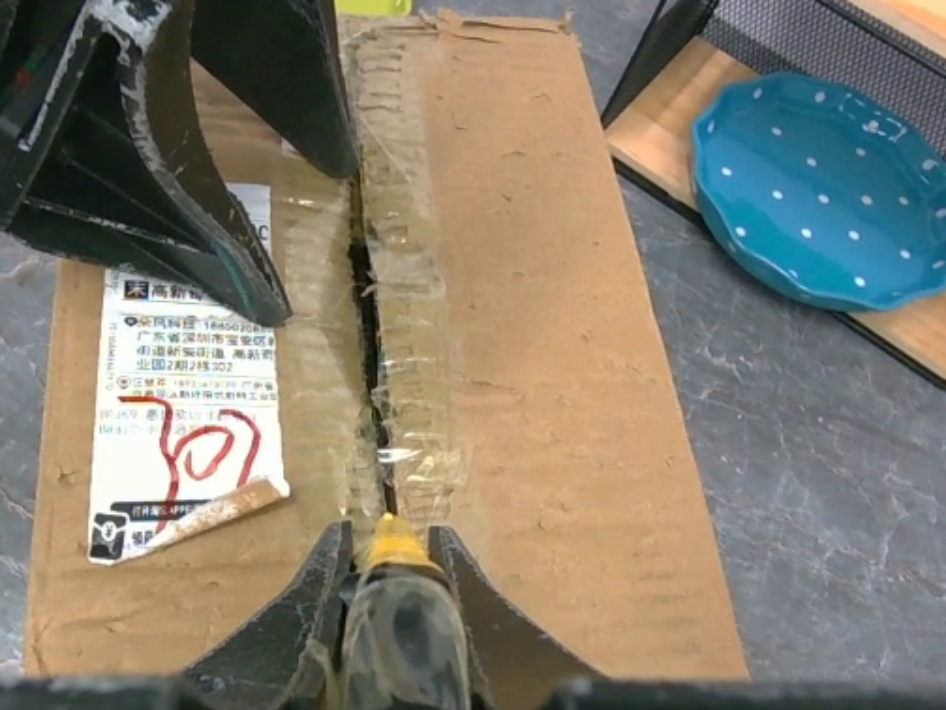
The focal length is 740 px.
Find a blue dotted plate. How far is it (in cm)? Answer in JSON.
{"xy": [828, 198], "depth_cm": 50.3}
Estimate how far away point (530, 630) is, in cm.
9.3
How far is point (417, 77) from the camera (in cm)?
26.5
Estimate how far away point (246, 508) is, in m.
0.197
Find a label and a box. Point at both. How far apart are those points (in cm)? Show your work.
Label: pixel (186, 427), depth ≈ 20.5 cm
Box: pixel (524, 395), depth ≈ 22.0 cm
Difference in the image plane ≈ 9.7 cm
Depth difference = 22.0 - 20.5 = 1.5 cm
Total distance = sqrt(difference in the image plane^2 + depth difference^2) = sqrt(9.7^2 + 1.5^2) = 9.8 cm
